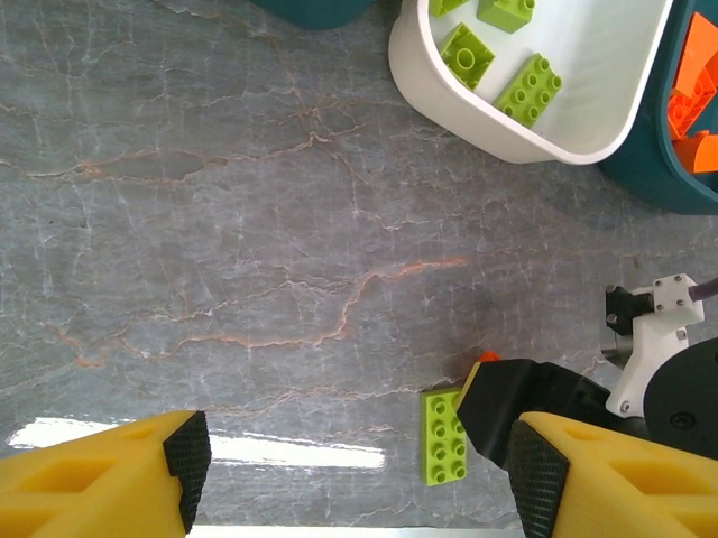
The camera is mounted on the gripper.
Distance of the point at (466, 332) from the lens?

approx. 31.6 cm

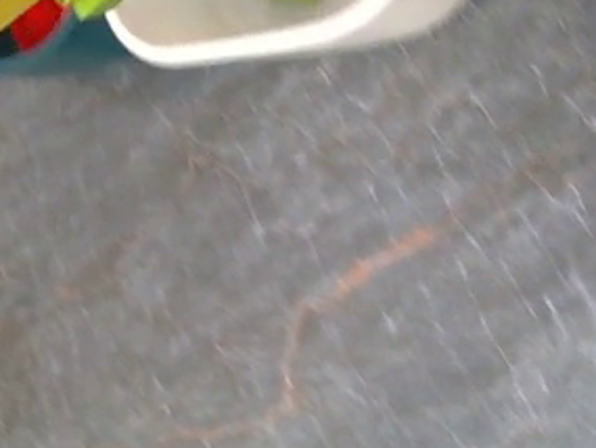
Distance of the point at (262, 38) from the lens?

approx. 28.0 cm

